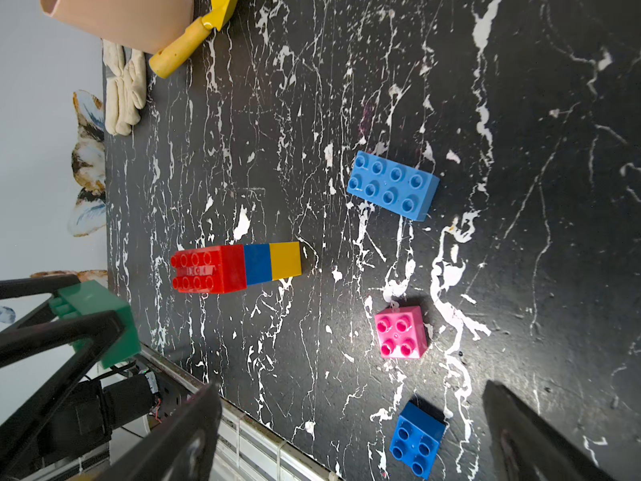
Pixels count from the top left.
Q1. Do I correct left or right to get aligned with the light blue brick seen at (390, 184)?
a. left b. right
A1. b

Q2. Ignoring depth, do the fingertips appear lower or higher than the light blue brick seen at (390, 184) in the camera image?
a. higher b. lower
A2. b

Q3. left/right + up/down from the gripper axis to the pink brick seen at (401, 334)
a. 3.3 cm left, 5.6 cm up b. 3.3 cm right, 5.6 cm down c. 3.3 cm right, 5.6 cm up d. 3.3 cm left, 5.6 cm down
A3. b

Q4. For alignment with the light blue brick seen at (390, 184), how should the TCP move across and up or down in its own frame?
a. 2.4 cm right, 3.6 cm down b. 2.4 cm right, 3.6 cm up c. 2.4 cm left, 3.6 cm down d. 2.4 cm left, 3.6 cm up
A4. b

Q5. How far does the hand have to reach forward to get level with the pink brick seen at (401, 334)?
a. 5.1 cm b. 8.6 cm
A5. b

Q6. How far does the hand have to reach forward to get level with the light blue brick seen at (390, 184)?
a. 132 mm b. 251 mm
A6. a

